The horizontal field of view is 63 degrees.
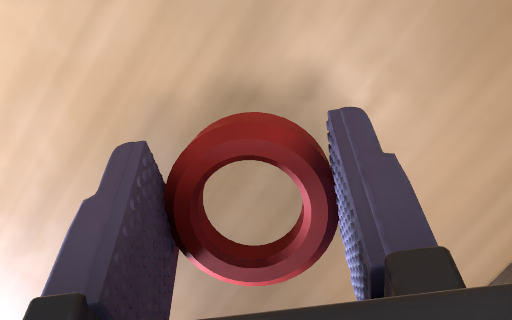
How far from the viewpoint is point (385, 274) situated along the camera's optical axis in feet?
0.26

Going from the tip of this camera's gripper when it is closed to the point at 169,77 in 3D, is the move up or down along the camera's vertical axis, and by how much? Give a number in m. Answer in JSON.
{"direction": "up", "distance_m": 0.039}

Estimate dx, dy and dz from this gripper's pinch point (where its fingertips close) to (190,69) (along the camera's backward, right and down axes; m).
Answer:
(-0.045, -0.025, -0.042)

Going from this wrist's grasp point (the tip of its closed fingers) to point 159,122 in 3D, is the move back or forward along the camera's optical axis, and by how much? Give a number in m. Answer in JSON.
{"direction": "forward", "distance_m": 0.052}

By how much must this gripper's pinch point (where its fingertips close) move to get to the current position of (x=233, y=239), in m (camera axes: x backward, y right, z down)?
(-0.065, -0.008, 0.033)

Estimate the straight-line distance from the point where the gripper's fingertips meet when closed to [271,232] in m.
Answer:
0.07

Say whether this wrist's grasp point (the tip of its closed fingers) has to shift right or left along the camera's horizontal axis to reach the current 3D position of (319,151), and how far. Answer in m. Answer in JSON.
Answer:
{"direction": "right", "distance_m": 0.021}

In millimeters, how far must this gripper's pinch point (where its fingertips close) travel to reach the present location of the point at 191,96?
62

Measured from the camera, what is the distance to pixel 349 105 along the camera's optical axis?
0.578 feet

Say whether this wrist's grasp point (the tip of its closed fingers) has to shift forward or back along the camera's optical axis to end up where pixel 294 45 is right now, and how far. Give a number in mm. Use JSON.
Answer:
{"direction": "forward", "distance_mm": 39}

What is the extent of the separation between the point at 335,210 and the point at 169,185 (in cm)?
5.0

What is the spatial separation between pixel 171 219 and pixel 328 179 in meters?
0.05

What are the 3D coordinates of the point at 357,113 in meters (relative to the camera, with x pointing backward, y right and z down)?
(-0.112, 0.027, -0.012)

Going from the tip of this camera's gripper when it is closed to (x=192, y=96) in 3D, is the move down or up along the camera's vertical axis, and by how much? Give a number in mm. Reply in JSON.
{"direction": "up", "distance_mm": 31}

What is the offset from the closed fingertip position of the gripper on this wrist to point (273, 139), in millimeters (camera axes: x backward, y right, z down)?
(14, 8, -10)

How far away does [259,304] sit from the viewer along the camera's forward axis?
0.674 ft

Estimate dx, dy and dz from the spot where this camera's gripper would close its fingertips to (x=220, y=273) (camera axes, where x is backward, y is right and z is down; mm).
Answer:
(2, -8, 31)

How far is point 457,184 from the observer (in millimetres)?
183

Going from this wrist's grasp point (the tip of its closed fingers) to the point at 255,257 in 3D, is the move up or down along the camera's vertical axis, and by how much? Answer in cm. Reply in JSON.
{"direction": "down", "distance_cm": 2.6}

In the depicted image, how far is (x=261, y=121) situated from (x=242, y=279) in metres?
0.05
